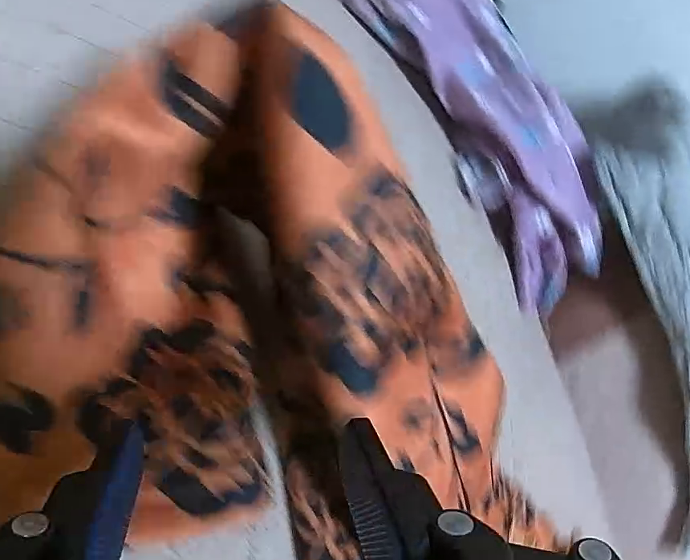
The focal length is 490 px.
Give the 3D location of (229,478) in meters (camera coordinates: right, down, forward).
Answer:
(-0.038, 0.068, 0.157)

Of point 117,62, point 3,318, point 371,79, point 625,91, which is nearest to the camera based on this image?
point 3,318

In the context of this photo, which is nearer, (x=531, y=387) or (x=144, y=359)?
(x=144, y=359)

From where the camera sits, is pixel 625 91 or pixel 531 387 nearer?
pixel 531 387

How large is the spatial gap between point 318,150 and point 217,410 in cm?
9.5

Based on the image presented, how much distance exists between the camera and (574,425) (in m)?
0.581

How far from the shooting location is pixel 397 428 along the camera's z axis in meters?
0.176

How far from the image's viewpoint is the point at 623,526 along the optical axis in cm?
61.6

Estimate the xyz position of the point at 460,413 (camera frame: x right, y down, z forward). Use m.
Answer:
(0.053, 0.058, 0.212)

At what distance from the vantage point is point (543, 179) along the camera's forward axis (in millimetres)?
471

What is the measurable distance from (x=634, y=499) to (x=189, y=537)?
0.721 m

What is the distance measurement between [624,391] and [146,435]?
62.6cm

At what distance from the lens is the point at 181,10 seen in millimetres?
273

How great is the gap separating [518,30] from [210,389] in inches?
32.58

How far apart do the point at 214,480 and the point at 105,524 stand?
0.086m

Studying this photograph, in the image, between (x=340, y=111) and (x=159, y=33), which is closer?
(x=340, y=111)

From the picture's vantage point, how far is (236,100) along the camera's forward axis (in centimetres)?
14.7

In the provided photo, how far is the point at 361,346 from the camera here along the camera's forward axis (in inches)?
6.39

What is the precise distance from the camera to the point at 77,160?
127 millimetres

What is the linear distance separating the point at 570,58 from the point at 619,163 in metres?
0.306

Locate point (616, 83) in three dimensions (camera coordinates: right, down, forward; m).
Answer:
(0.481, -0.329, 0.708)

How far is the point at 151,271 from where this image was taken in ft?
0.522

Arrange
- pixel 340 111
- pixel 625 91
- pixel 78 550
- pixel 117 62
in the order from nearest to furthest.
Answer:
pixel 78 550 → pixel 340 111 → pixel 117 62 → pixel 625 91
